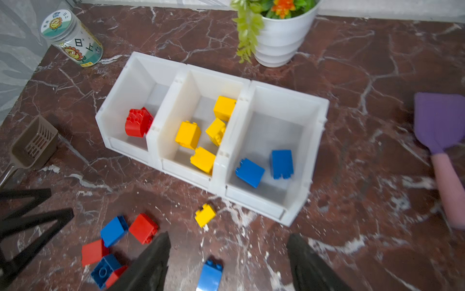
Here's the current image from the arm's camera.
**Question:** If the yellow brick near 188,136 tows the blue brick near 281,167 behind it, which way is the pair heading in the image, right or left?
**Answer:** left

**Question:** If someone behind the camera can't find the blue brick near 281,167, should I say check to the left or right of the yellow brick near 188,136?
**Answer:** right

